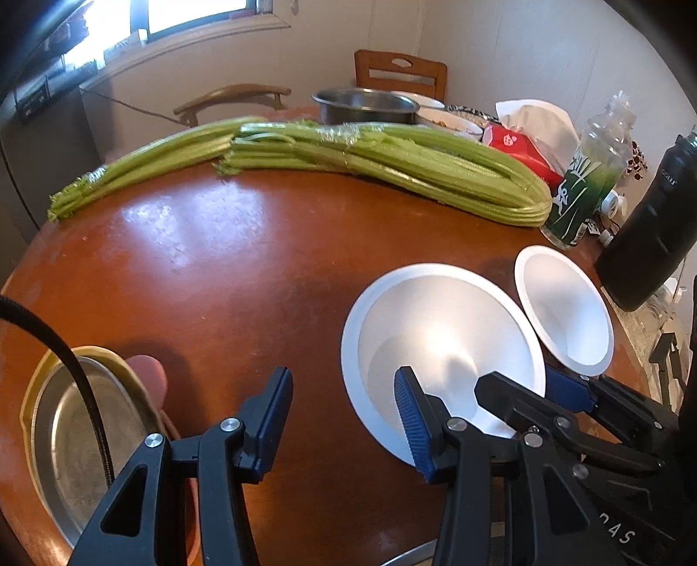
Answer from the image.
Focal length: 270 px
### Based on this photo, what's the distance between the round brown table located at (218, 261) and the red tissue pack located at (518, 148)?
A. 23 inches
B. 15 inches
B

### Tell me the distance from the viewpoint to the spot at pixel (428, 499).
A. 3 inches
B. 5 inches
B

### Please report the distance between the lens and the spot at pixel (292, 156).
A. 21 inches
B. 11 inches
B

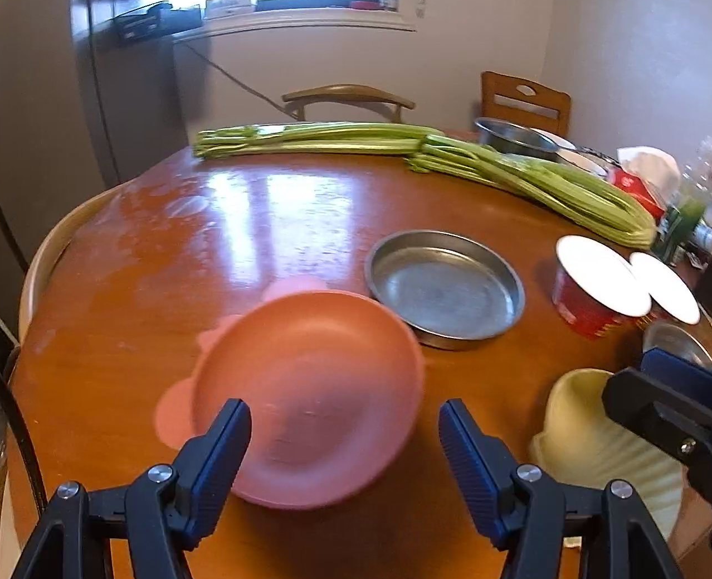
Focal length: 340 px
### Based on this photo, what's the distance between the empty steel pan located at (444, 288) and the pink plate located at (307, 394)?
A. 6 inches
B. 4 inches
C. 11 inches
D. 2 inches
A

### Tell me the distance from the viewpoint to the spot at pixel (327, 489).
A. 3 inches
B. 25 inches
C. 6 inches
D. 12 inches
C

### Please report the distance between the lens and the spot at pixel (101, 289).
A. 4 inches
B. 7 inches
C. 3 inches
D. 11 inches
D

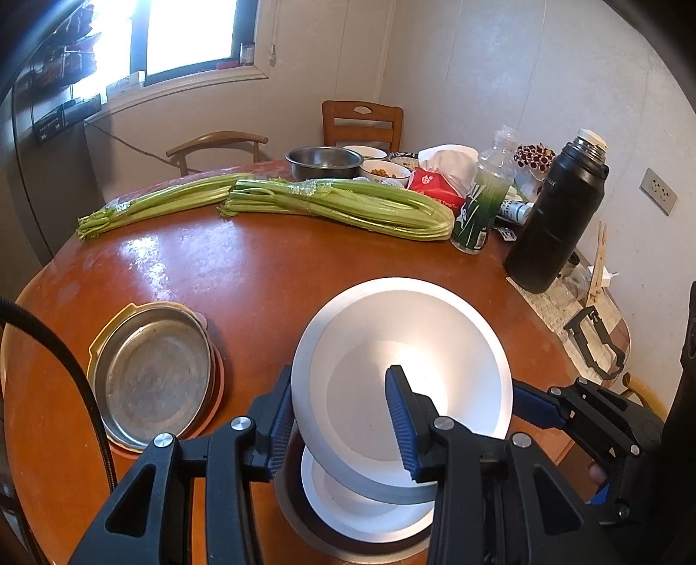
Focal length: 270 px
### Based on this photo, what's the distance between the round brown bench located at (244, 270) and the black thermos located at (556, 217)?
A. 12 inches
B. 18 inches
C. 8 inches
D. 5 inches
B

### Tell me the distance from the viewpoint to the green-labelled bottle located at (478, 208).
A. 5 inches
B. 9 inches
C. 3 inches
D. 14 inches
D

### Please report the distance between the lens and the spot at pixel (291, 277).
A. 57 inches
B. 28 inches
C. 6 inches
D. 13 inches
D

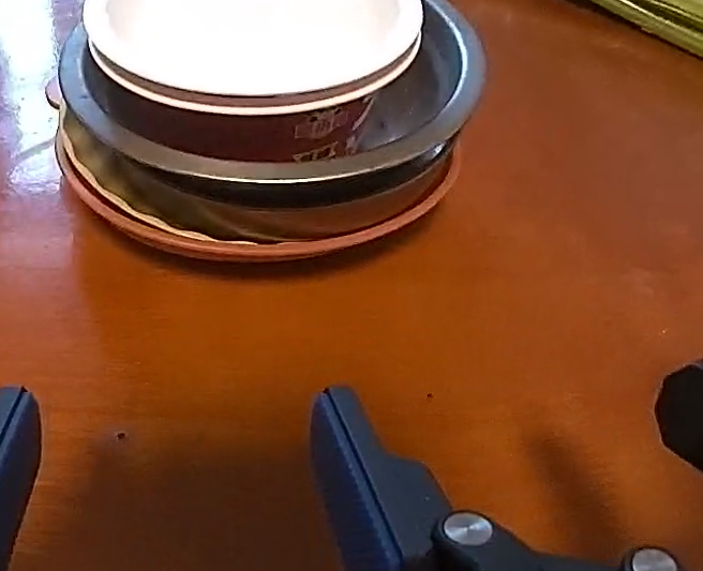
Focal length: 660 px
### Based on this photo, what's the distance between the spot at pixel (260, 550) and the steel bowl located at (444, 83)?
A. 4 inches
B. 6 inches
B

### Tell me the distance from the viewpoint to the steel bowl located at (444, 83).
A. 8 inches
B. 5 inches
A

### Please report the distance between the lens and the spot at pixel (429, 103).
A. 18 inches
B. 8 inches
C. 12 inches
B

